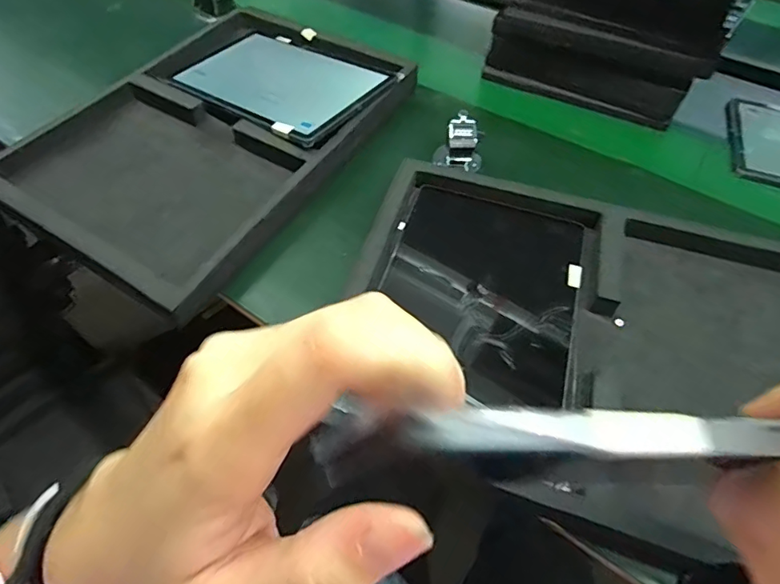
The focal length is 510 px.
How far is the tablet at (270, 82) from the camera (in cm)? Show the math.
Endpoints: (171, 81), (395, 76)
True size ≈ 27.9 cm
Apparent size = √((395 - 171)² + (81 - 76)²) = 224 px
Distance from the camera = focal length × true size / apparent size = 510 × 27.9 / 224 = 63.5 cm
